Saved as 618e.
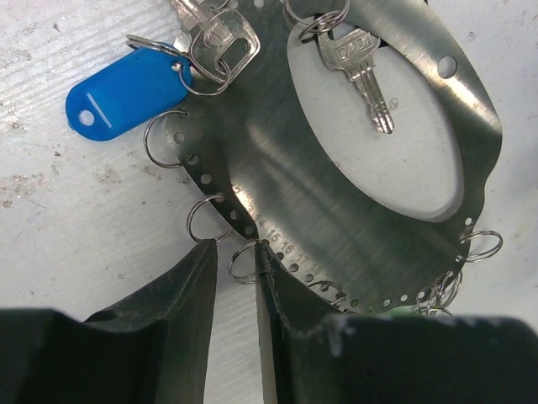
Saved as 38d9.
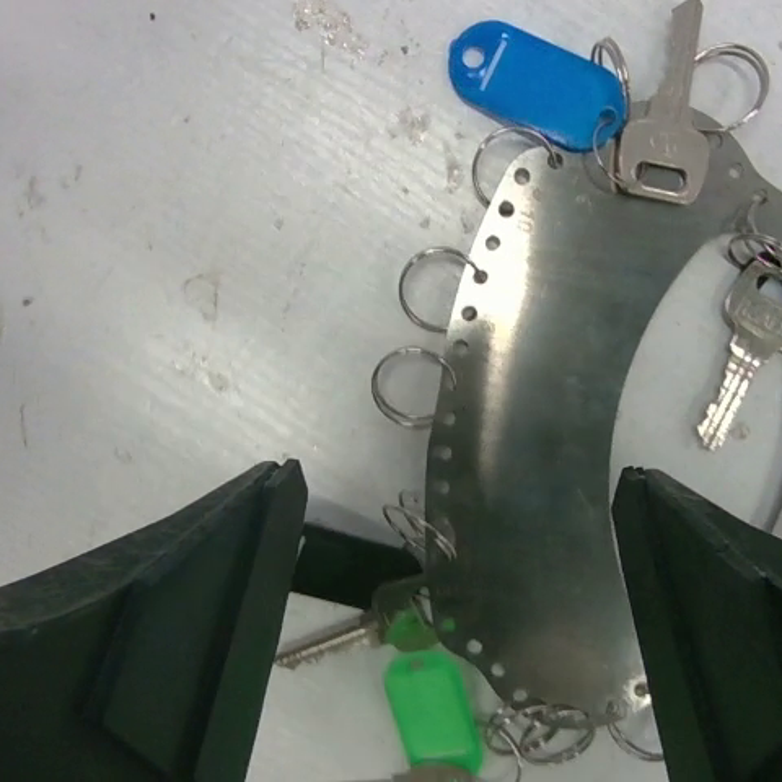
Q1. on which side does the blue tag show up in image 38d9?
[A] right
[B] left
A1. A

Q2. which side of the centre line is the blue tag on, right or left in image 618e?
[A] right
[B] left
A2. B

